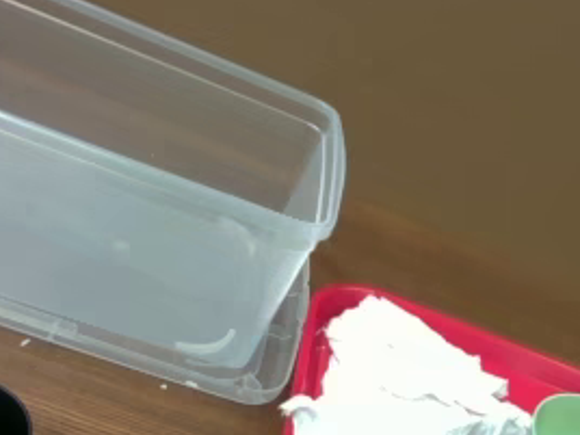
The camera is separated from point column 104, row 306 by 0.354 m.
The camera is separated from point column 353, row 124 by 0.601 m.
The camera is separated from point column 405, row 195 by 0.624 m.
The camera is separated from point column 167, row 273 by 0.343 m.
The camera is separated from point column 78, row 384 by 0.329 m.
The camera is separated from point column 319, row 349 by 0.401 m.
